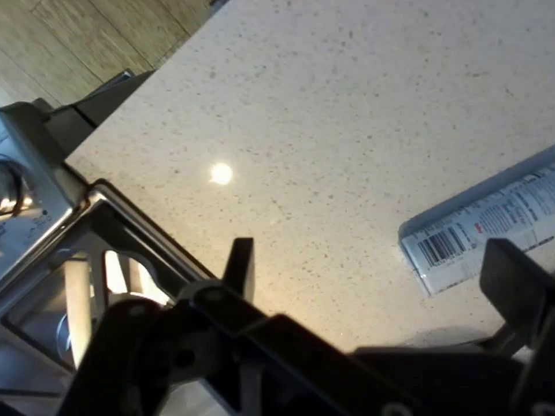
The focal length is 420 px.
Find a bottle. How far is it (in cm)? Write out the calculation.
Position in the image: (550, 203)
Endpoints: (509, 184), (539, 245)
Apparent size = √((539 - 509)² + (245 - 184)²) = 68 px
Real size ≈ 5.5 cm
Depth = focal length · real size / apparent size = 420 · 5.5 / 68 = 34.0 cm
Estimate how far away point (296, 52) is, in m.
0.331
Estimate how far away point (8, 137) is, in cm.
35.1
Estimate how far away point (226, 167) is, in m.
0.367
